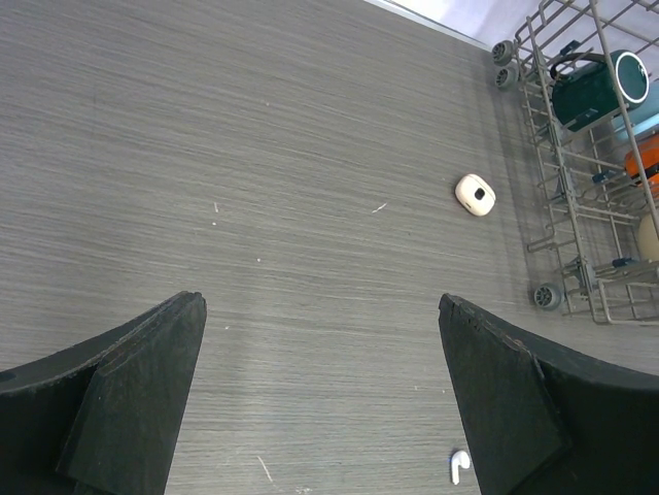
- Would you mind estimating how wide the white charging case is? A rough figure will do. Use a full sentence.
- Edge to edge, the white charging case spans 5 cm.
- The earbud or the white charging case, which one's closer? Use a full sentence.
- From the camera's viewpoint, the closer of the white charging case and the earbud is the earbud.
